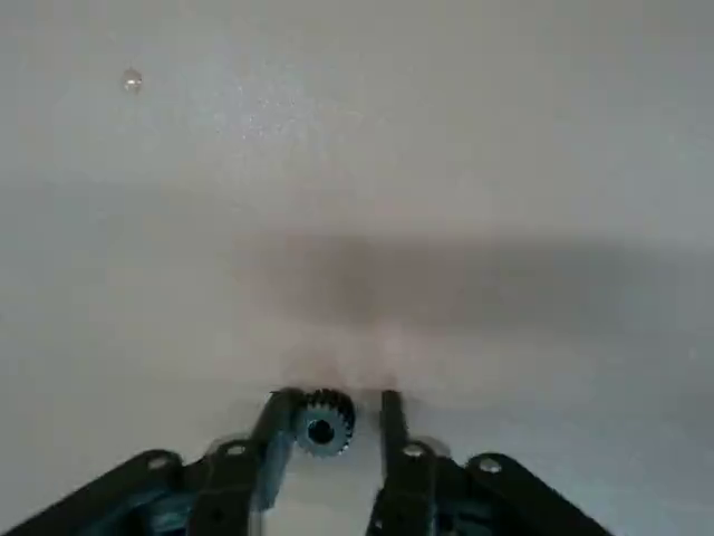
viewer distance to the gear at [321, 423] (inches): 5.9
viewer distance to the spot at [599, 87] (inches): 5.4
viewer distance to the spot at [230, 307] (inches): 6.2
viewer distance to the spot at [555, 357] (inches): 6.0
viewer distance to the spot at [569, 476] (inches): 6.2
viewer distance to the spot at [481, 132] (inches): 5.6
